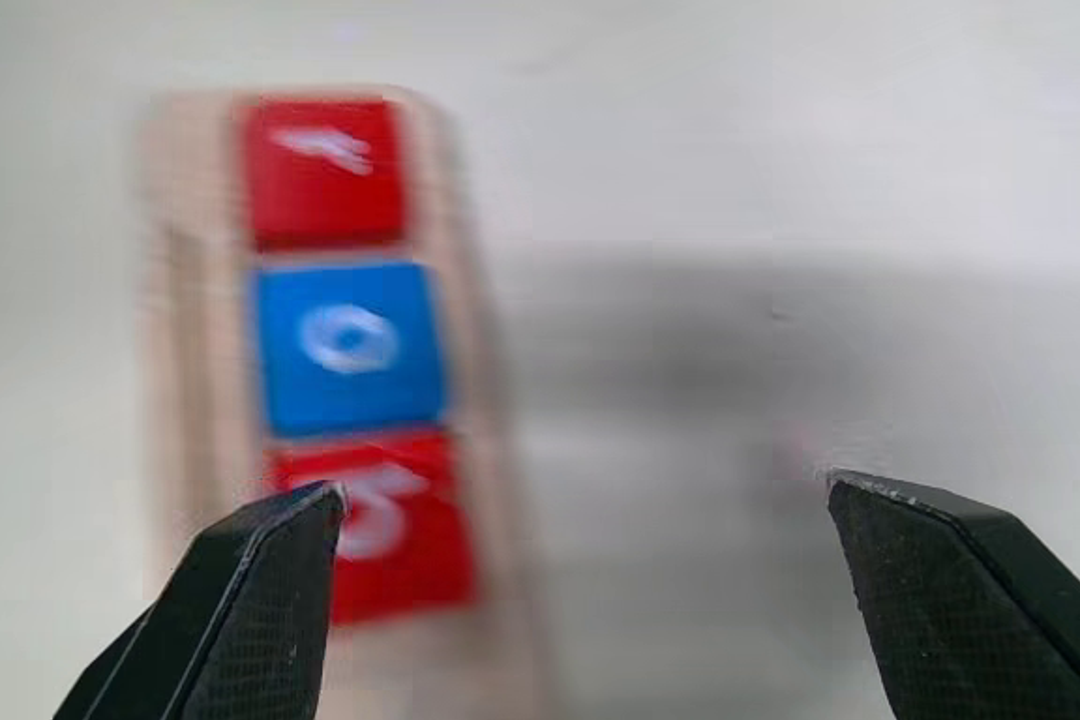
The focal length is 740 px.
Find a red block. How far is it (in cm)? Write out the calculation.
Pixel: (405, 561)
Opposite edges: (358, 441), (390, 616)
Size in pixels = √((390 − 358)² + (616 − 441)²) = 178 px
True size ≈ 3.1 cm
Distance = focal length × true size / size in pixels = 740 × 3.1 / 178 = 12.9 cm
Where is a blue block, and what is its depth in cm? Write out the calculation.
Pixel: (347, 336)
Opposite edges: (262, 355), (437, 339)
Size in pixels = √((437 − 262)² + (355 − 339)²) = 176 px
True size ≈ 3.2 cm
Distance = focal length × true size / size in pixels = 740 × 3.2 / 176 = 13.5 cm
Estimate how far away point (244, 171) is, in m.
0.144
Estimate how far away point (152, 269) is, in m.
0.141
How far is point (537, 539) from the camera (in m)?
0.138
